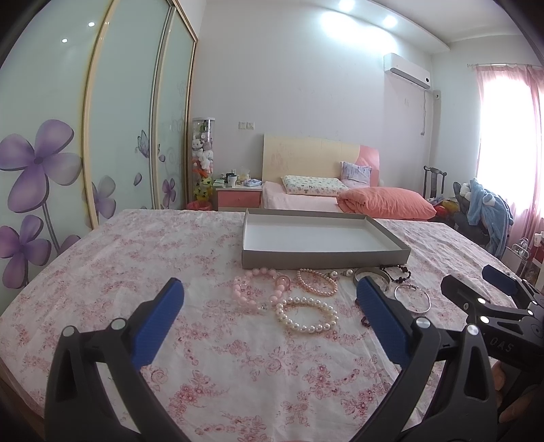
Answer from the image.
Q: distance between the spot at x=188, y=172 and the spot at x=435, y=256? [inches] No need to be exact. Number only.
96
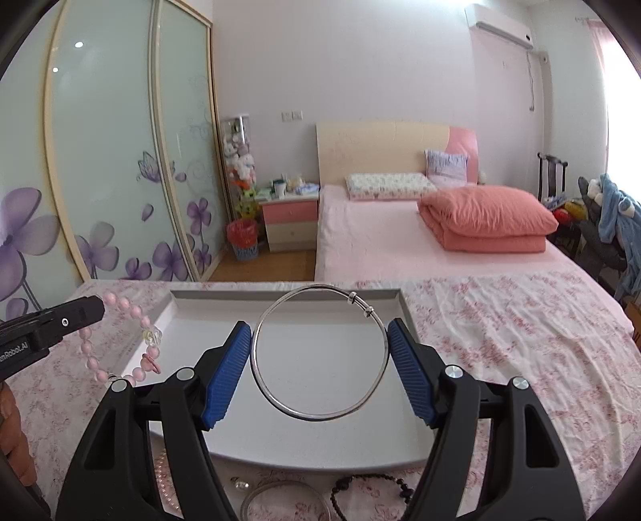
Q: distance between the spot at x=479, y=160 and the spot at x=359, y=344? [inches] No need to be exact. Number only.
99
